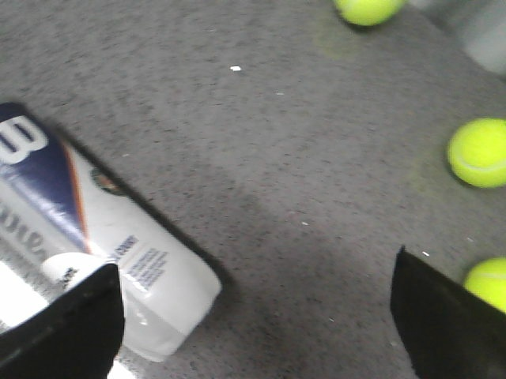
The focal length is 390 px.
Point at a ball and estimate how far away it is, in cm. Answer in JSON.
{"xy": [477, 148], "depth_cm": 36.3}
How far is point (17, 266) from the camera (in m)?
0.30
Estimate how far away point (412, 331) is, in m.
0.10
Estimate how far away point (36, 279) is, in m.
0.30
